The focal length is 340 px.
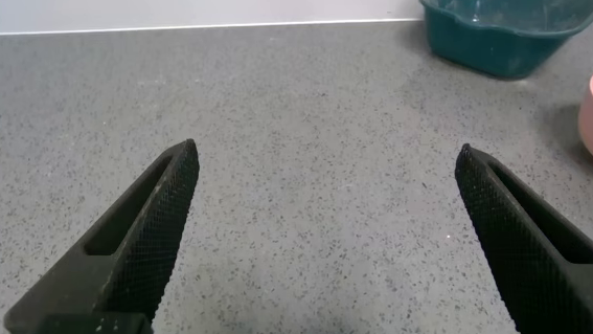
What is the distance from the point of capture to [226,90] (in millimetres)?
473

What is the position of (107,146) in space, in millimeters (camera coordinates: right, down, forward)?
(-225, -25, 400)

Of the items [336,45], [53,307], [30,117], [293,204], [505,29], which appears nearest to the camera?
[53,307]

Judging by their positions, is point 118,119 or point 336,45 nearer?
point 118,119

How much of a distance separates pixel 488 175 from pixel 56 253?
0.34 meters

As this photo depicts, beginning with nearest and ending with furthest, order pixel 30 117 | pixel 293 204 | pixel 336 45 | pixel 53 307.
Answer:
pixel 53 307 → pixel 293 204 → pixel 30 117 → pixel 336 45

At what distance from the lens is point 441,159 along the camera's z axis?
36.5cm

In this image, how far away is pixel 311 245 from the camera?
0.975ft

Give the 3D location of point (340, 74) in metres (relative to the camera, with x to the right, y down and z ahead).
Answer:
(0.064, -0.134, 0.491)

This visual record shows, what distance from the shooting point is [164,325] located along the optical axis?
252mm

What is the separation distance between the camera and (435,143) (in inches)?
15.07

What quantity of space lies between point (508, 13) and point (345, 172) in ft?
1.40

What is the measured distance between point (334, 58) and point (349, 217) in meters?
0.30

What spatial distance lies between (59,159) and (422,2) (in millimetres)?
504

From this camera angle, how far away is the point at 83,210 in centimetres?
33.2

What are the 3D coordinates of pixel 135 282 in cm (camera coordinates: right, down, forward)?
(-3.7, 2.7, 7.8)

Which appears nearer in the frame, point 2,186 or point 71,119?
point 2,186

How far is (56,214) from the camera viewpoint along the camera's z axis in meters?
0.33

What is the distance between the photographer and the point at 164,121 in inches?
16.90

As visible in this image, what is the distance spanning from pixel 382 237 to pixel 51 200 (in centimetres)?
33.1

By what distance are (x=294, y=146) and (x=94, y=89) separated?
320 mm

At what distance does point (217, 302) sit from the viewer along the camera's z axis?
0.866ft
